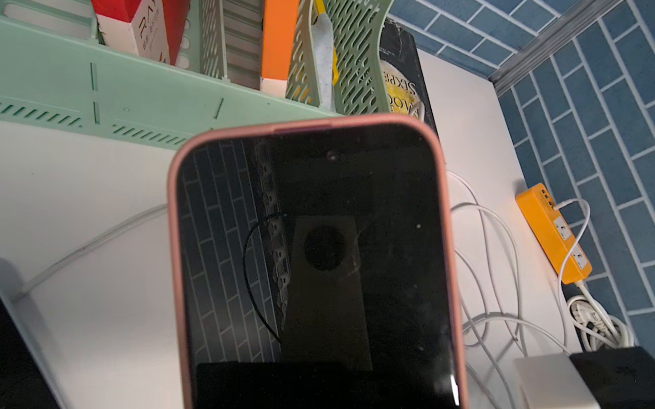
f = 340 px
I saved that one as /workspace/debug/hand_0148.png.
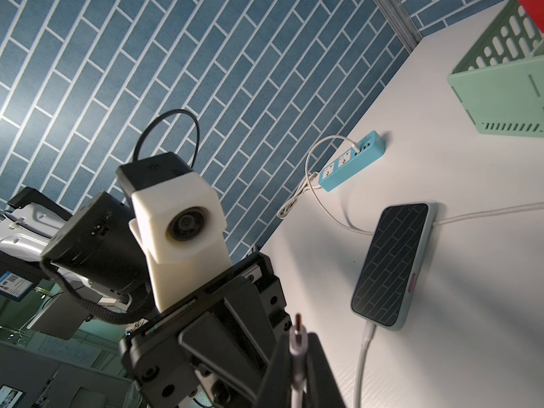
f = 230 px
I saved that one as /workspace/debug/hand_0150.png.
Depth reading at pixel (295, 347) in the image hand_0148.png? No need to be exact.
The camera is 83 millimeters from pixel (295, 347) in the image hand_0148.png.
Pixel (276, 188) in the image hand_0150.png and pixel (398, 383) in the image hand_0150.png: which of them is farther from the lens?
pixel (276, 188) in the image hand_0150.png
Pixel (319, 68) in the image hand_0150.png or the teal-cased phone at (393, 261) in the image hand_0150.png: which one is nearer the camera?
Looks like the teal-cased phone at (393, 261) in the image hand_0150.png.
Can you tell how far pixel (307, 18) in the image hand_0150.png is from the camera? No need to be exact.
Maybe 586 millimeters.
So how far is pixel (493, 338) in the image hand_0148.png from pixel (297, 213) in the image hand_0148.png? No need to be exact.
That's roughly 430 millimeters.
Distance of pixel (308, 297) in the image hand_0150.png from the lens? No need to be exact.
Maybe 381 millimeters.
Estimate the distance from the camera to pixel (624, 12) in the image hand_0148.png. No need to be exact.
Somewhere near 557 millimeters.
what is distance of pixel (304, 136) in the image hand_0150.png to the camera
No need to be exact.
Roughly 670 millimeters.
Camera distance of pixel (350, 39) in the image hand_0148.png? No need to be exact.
Looks like 401 millimeters.
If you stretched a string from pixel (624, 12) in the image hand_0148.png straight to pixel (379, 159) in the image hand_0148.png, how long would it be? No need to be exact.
roughly 716 millimeters
